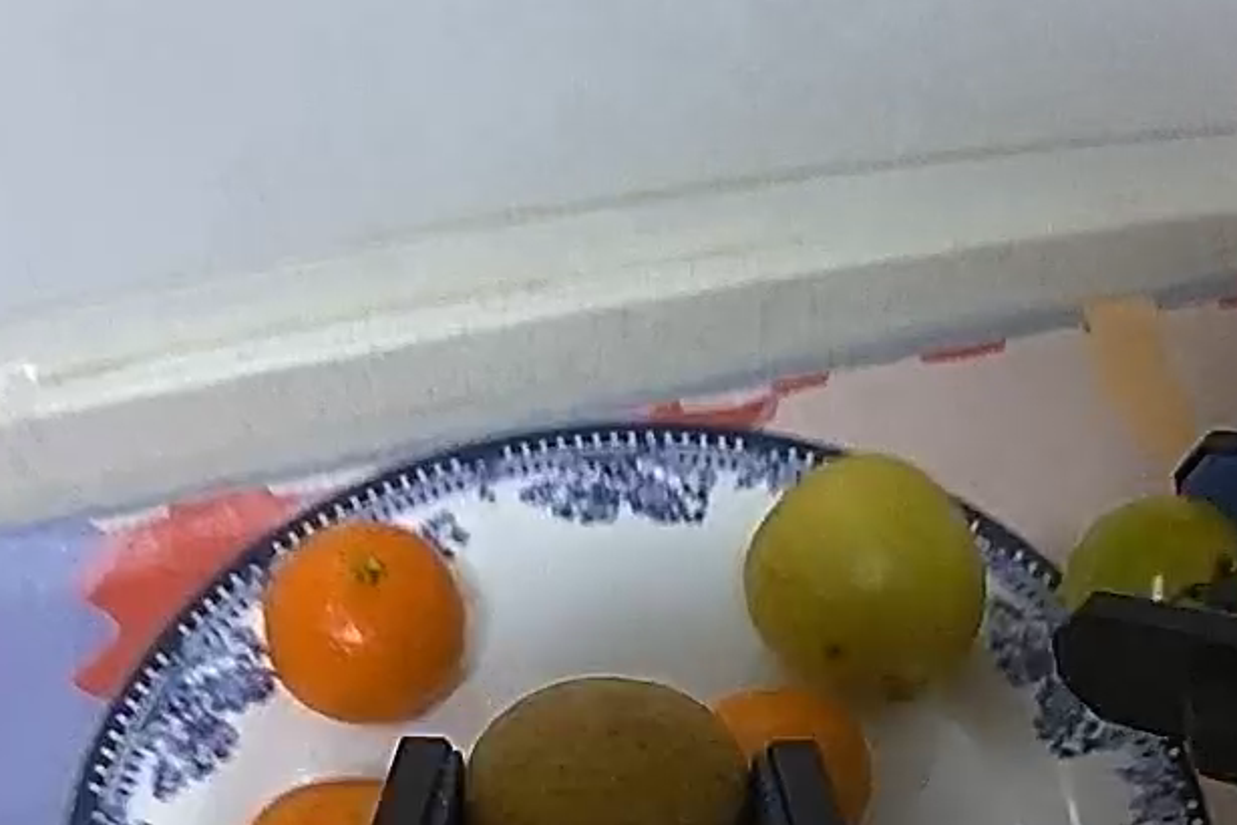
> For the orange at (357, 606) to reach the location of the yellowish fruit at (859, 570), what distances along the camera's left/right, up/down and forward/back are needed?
95 millimeters to the right; 8 millimeters up; 6 millimeters back
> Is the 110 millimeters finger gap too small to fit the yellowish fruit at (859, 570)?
Nope
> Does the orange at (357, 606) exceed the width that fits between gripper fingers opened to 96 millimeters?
Nope
